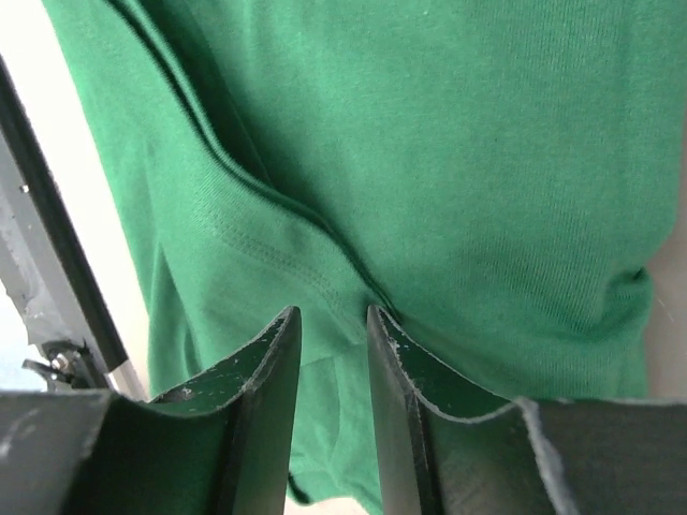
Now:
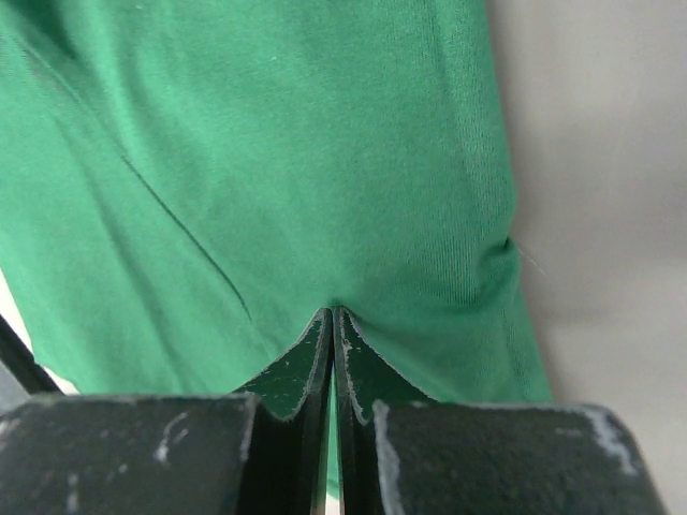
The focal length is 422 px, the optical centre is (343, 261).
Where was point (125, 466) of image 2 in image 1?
on the gripper
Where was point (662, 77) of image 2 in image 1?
out of view
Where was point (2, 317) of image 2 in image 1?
[82, 248]
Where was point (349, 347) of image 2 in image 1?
on the gripper
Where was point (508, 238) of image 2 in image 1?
[642, 269]
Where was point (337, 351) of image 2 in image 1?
on the gripper
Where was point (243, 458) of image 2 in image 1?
on the gripper
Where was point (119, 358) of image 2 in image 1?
[179, 311]
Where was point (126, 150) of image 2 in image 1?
[237, 99]
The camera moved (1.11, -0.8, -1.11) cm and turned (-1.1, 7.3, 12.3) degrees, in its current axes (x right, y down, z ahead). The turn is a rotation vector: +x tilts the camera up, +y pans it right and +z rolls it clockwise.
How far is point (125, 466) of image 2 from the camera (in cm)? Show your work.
Same point in image 1: it moves with the camera, so can't triangulate
Depth ≈ 3.0 cm
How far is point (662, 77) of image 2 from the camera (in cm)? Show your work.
Same point in image 1: out of view, so can't triangulate
Depth ≈ 9.8 cm
